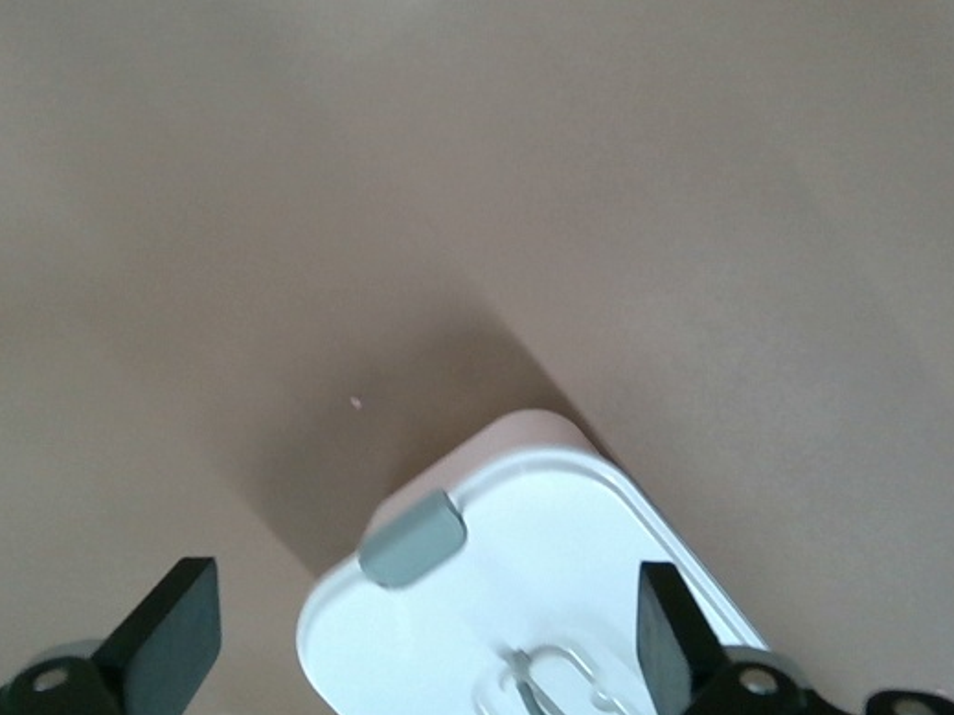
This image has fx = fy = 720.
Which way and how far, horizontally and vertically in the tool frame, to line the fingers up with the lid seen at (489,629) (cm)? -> 2.0 centimetres to the right, 13.8 centimetres down.
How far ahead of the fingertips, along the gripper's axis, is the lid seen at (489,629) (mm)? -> Approximately 246 millimetres.
